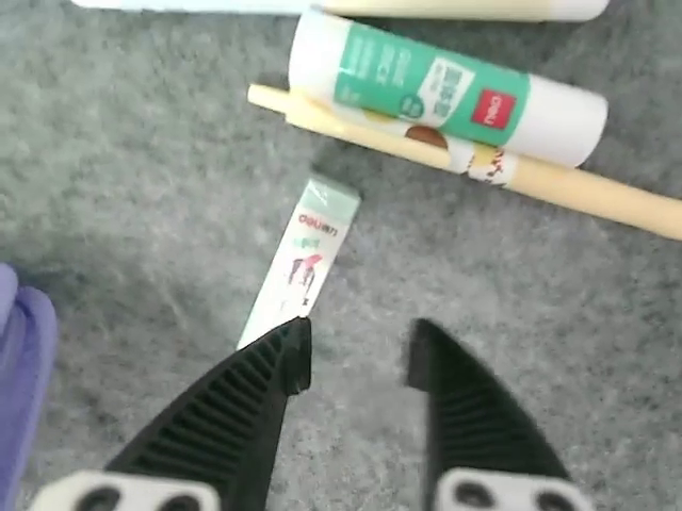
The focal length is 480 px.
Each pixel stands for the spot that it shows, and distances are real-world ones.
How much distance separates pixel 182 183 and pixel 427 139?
76mm

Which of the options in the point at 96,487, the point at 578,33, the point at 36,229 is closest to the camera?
the point at 96,487

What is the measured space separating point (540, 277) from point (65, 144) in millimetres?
154

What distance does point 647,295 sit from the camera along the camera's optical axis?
0.151 meters

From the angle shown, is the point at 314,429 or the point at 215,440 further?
the point at 314,429

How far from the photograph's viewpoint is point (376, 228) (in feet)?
0.493

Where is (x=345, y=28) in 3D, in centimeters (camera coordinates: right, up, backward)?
(-0.1, 6.0, -12.7)

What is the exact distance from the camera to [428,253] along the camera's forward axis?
0.498ft

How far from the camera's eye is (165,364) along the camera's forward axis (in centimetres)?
17.2

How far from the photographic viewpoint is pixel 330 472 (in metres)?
0.181

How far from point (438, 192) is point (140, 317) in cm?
10.9

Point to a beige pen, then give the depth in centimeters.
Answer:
(554, 191), 13.9 centimeters

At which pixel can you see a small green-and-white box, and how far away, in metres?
[299,267], 0.156 metres

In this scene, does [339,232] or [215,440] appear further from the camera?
[339,232]

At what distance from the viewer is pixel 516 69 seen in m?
0.133

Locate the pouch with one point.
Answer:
[19,352]

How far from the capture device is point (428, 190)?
0.145 m

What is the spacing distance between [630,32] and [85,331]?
193mm

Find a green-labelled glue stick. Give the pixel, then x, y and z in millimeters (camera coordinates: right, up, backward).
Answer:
(448, 89), at (26, 44, -126)

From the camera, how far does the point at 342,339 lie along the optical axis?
16.3 centimetres

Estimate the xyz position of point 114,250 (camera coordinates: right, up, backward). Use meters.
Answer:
(-0.077, 0.002, -0.159)
